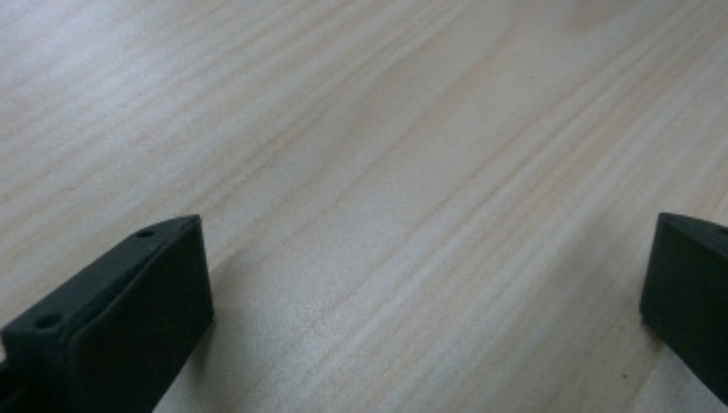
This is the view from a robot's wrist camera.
[request] What is the distance between the camera and point 627,162? Roughly is fine. Answer in a sentence.
[reply] The picture puts point 627,162 at a depth of 11 cm.
[request] which of point 444,325 and point 693,230 does the camera see from farther away
Answer in a sentence.
[reply] Depth comparison of point 444,325 and point 693,230: the farther is point 444,325.
[request] Depth-wise, point 656,259 or point 477,46: which comes first? Answer in a sentence.
[reply] Out of point 656,259 and point 477,46, closest to the camera is point 656,259.
[request] depth of point 54,230
Roughly is fine. Answer in a sentence.
[reply] From the viewpoint of this photo, point 54,230 is 11 cm away.
[request] What's the length of the vector from point 477,46 to point 627,162? Roughly is fine. Answer in a sentence.
[reply] The actual distance between point 477,46 and point 627,162 is close to 6 cm.
[request] Please report the distance between the lens and point 444,358. Roughly is fine. Answer in a sentence.
[reply] The distance between the lens and point 444,358 is 9 cm.
[request] Using depth, how far is point 444,358 from point 693,230? Roughly is fine. Answer in a sentence.
[reply] The distance separating point 444,358 and point 693,230 is roughly 5 cm.
